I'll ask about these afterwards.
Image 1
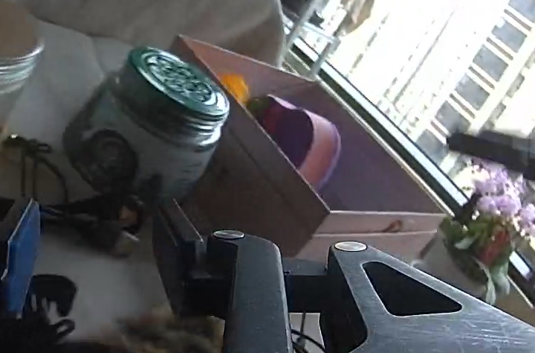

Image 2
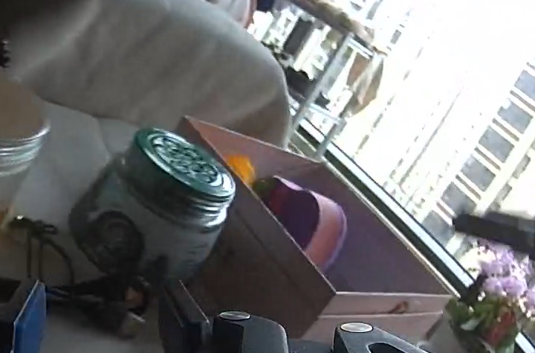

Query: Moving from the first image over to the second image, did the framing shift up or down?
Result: Up.
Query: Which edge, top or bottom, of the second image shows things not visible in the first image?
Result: Top.
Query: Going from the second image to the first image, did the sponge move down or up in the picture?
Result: Up.
